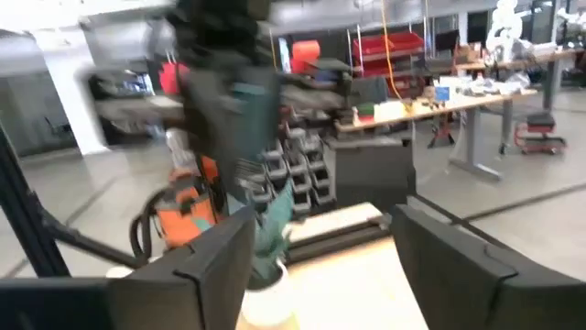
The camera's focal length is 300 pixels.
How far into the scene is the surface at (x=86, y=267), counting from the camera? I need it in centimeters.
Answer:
That's 226.7 centimeters.
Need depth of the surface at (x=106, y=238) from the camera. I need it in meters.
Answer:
2.666 meters or so.
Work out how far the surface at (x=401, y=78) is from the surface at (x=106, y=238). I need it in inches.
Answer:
The distance is about 153.5 inches.
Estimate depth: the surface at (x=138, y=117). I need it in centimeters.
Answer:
Looks like 20.8 centimeters.
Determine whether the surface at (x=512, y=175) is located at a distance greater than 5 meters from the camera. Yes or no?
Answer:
No
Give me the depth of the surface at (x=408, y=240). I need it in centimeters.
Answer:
9.3 centimeters, roughly.
